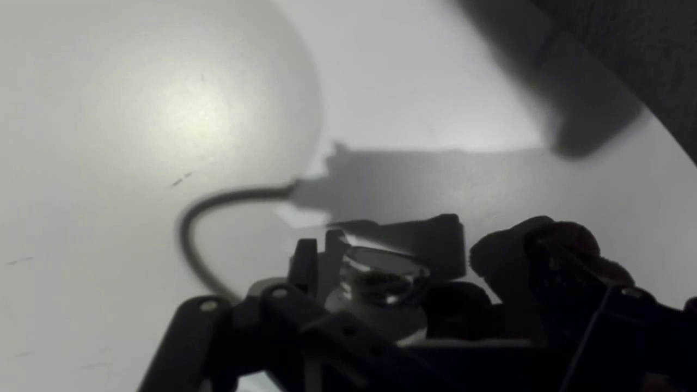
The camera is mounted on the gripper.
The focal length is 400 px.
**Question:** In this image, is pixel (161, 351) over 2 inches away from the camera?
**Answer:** yep

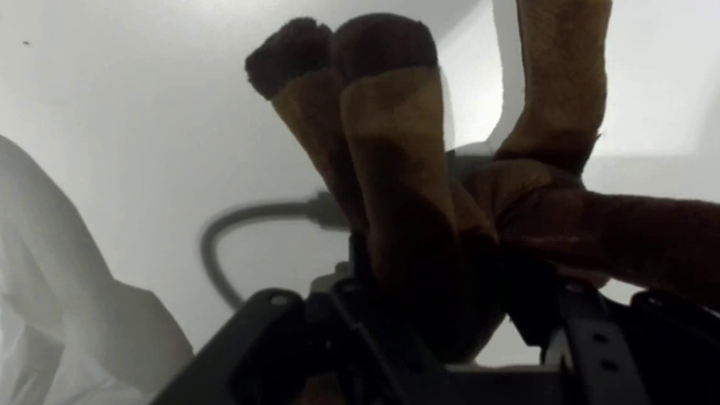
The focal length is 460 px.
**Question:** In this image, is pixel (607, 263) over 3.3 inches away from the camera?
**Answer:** yep

